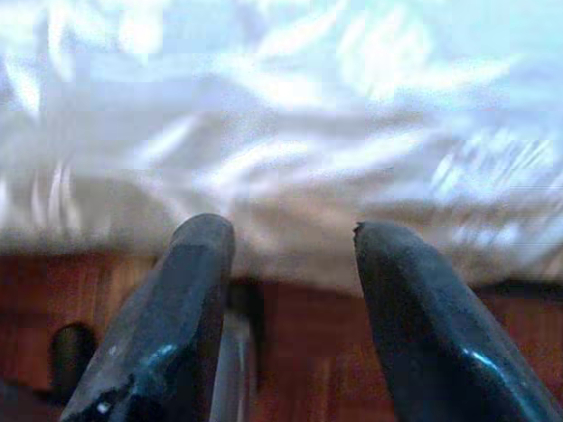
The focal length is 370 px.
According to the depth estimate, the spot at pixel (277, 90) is 23.0 centimeters from the camera.
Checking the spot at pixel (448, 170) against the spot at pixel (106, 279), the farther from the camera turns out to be the spot at pixel (106, 279).
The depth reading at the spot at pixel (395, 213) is 23.7 centimeters.
